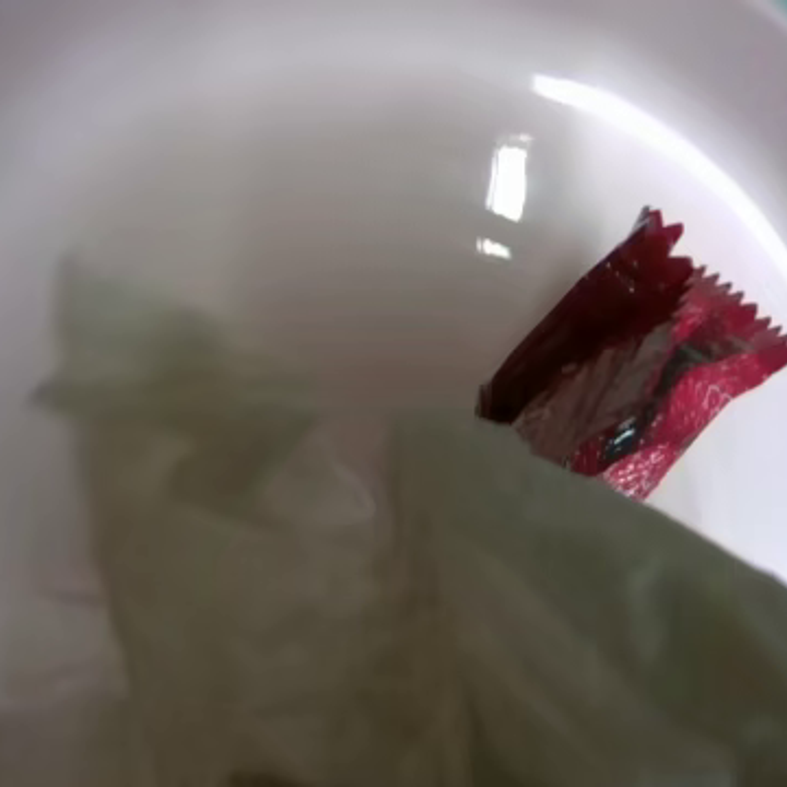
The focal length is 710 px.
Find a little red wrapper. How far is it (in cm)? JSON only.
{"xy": [654, 342], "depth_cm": 9.6}
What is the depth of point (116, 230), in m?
0.10
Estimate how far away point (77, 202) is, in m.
0.10
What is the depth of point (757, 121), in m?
0.10
